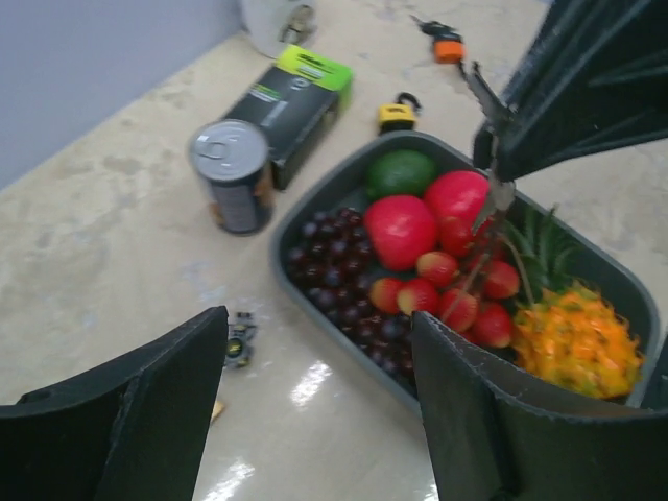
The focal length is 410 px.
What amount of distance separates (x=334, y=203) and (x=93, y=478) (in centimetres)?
41.3

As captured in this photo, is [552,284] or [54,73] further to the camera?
[54,73]

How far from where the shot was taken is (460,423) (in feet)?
0.301

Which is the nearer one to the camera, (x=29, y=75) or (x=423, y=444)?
(x=423, y=444)

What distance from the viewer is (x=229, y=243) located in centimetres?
46.1

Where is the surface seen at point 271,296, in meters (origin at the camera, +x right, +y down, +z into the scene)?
(-0.073, 0.046, 0.436)

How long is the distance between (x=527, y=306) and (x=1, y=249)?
1.804 ft

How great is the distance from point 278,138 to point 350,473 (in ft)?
1.166

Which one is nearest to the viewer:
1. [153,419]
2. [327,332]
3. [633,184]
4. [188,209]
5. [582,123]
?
[153,419]

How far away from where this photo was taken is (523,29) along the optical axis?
0.679 metres

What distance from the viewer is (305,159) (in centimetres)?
50.7

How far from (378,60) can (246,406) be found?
52.0cm

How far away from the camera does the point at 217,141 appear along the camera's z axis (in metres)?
0.391

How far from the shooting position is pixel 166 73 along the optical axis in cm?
56.7

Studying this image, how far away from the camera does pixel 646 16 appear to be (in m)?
0.115

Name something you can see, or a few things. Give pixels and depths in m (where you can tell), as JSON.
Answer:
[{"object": "can", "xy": [233, 171], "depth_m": 0.376}, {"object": "black-and-green box", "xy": [291, 99], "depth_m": 0.496}, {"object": "key", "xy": [486, 99]}]

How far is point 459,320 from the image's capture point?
0.368 meters

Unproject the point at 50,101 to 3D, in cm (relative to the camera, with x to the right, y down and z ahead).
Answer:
(-33.4, -17.5, 46.3)
